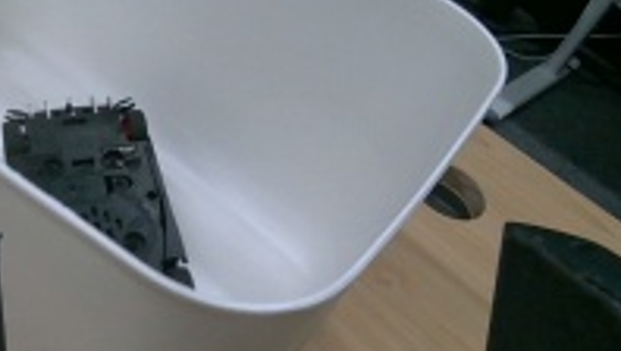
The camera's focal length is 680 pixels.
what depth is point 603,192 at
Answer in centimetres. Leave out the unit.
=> 182.9
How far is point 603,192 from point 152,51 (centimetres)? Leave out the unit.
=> 169.1
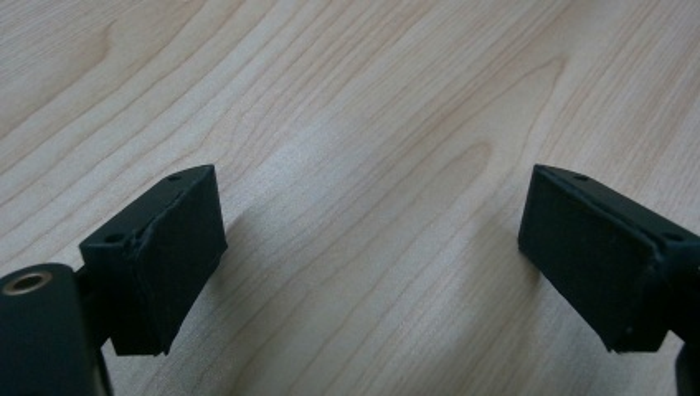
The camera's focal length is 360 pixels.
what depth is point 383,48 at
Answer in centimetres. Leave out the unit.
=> 12.8
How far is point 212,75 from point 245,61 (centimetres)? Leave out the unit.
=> 1.2
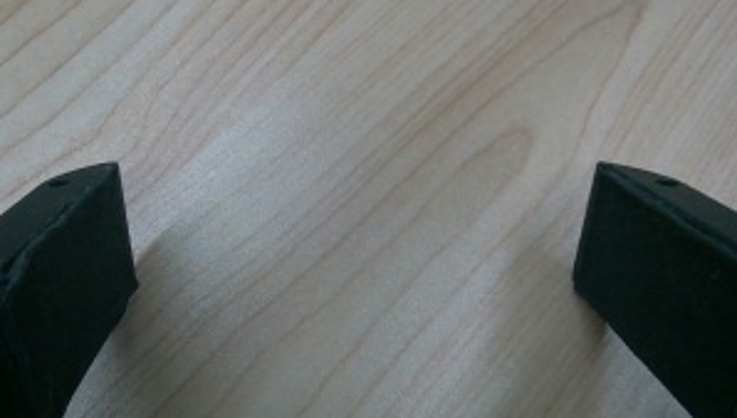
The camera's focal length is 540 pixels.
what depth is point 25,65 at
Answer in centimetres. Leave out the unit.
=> 11.3
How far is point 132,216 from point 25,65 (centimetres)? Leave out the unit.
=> 4.6
